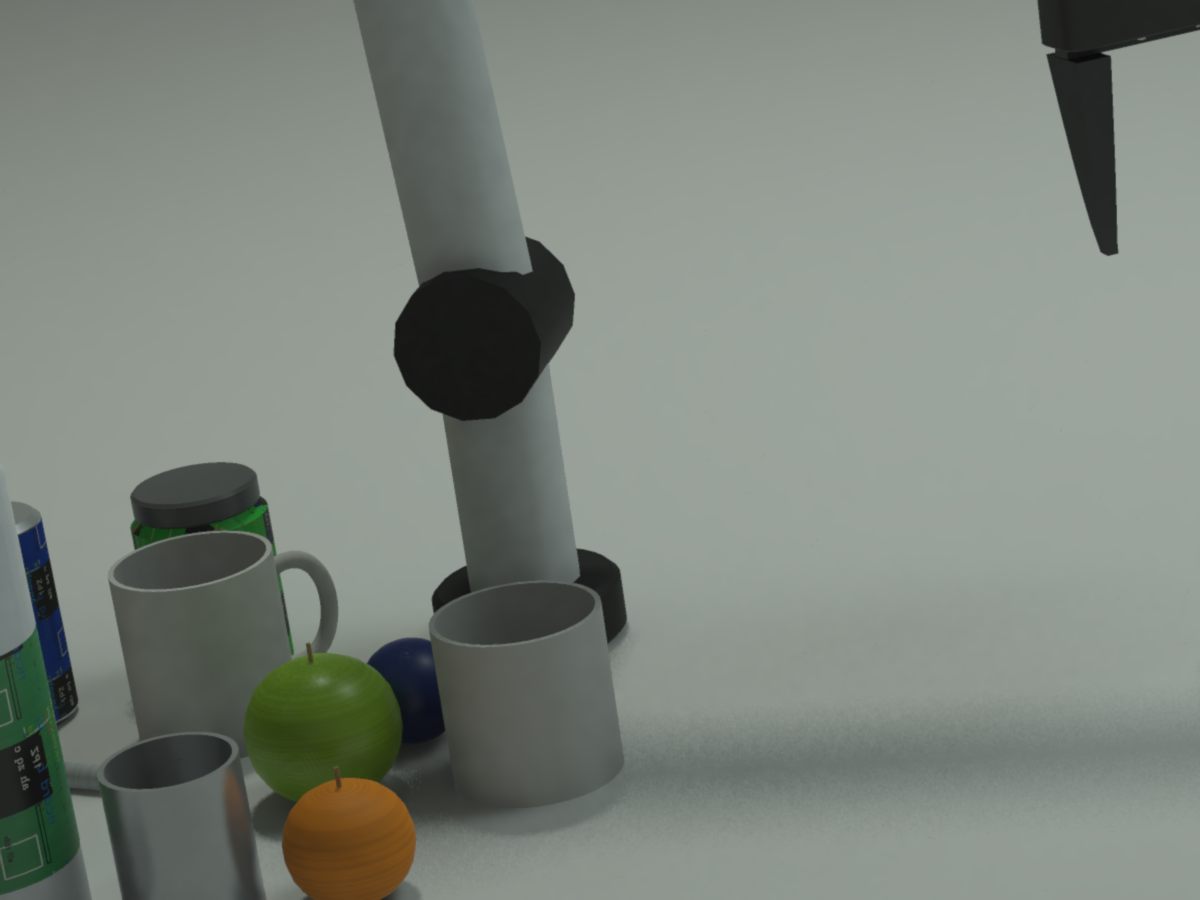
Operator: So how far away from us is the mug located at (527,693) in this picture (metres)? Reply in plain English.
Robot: Approximately 1.65 meters.
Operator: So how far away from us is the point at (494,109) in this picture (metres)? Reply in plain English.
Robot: Approximately 1.80 meters.
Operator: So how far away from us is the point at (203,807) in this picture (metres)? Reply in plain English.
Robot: Approximately 1.55 meters.
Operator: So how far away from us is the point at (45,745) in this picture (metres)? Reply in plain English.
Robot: Approximately 1.57 meters.
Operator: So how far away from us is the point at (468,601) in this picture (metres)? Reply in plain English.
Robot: Approximately 1.72 meters.
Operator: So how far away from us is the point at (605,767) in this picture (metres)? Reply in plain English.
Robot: Approximately 1.69 meters.
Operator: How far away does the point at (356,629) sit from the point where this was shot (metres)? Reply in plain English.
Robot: 1.95 meters or so.
